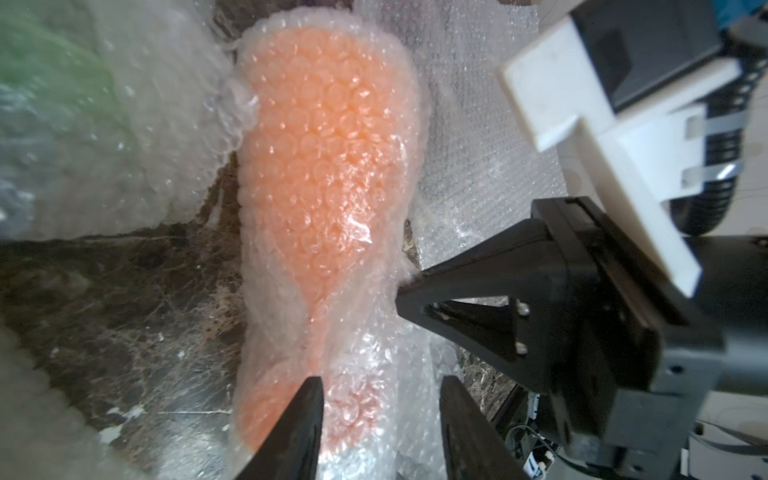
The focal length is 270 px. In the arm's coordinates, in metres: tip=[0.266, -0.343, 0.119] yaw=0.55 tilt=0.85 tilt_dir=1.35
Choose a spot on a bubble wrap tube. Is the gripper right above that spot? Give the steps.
Bubble wrap tube: pixel (332, 167)
Spot straight below the gripper: (342, 369)
Offset right in the image ≈ -0.012 m
Offset up in the image ≈ 0.079 m
Image right, in the arm's axes = (cos(yaw), sin(yaw)) = (cos(0.55), sin(0.55)) = (0.853, 0.523)
Image up, in the arm's axes = (-sin(yaw), cos(yaw)) = (-0.523, 0.853)
Move = offset right · image right + offset up · image up = -0.012 · (0.853, 0.523) + 0.079 · (-0.523, 0.853) = (-0.052, 0.061) m
Target = tip + move = (0.266, -0.343) + (-0.052, 0.061) = (0.214, -0.282) m
Distance to move = √((-0.052)² + 0.061²) = 0.080 m
Lined up (within 0.02 m)? 0.080 ≥ 0.02, so no
